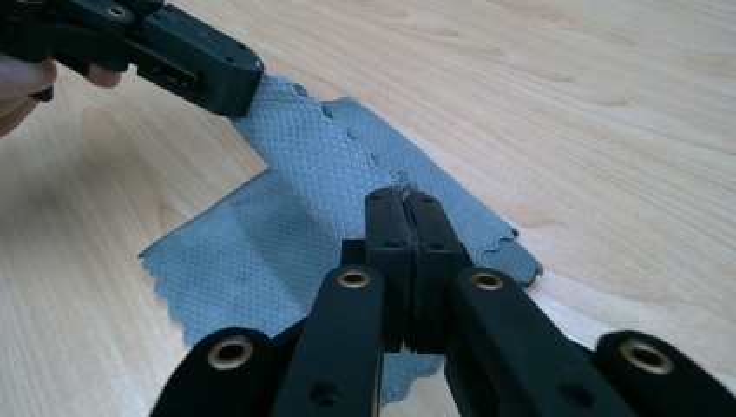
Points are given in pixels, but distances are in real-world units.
Straight-line distance, the point at x=315, y=80 to the point at x=330, y=96: 0.022 meters.
Between the point at x=315, y=80 and the point at x=42, y=75, the object deeper in the scene is the point at x=315, y=80.
The z-distance from the camera to the point at x=330, y=96 is 0.242 meters.
The nearer to the camera, of the point at x=507, y=204 and the point at x=434, y=117, is the point at x=507, y=204.
